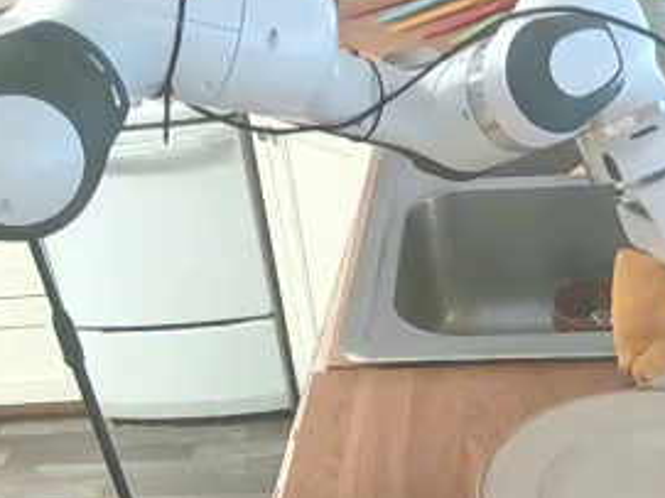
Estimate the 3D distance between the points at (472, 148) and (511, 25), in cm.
9.6
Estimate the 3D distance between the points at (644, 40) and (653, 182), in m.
0.118
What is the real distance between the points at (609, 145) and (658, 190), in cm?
6.3
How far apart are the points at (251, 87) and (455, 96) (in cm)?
20.6
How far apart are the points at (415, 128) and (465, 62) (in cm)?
6.7
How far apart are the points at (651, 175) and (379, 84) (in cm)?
22.1
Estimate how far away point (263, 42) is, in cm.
57.2
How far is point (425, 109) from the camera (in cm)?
77.2
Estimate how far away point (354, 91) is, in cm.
73.5
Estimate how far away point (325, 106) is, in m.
0.702
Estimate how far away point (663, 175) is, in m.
0.724
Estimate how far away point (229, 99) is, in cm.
60.1
